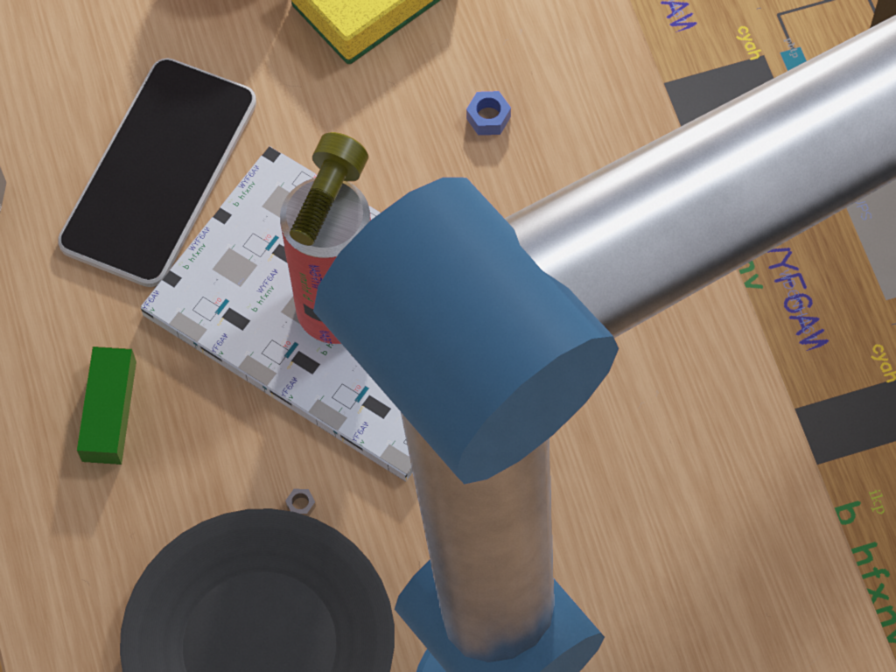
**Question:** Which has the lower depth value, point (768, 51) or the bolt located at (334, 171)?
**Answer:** The bolt located at (334, 171).

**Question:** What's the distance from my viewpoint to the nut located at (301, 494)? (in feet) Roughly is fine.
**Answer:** 5 ft.

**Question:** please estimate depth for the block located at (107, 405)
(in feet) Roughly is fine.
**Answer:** 5 ft.

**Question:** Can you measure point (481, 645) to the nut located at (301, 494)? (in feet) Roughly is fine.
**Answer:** 1 ft.

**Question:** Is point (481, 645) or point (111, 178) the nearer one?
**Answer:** Point (481, 645).

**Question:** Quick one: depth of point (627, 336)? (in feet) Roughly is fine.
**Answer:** 5 ft.

